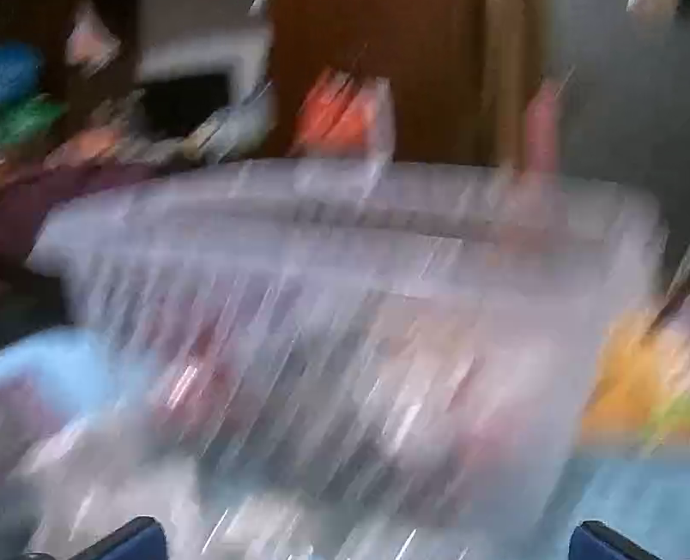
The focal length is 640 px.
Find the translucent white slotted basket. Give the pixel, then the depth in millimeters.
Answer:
[360, 280], 212 millimeters

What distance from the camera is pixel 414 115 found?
7.746 ft

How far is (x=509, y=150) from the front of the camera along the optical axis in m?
2.581

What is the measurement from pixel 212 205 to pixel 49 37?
3203mm

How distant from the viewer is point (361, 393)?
0.235 metres

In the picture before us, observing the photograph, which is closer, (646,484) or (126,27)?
(646,484)

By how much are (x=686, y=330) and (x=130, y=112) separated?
2876 millimetres

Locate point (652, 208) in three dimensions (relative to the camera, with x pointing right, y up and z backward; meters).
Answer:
(1.235, 0.321, -2.378)

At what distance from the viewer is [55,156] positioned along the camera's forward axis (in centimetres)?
298.3

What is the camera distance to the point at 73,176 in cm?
110.7

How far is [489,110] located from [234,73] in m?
1.249

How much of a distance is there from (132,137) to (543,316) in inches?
127.35

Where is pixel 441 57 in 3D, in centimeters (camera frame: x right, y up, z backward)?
(34.9, 83.7, -227.4)

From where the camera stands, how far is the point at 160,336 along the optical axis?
279 mm

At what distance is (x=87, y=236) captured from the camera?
0.919 feet

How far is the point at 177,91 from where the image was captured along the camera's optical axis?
3060mm

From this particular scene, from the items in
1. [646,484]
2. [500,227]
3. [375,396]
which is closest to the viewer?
[375,396]

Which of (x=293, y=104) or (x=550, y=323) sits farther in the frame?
(x=293, y=104)
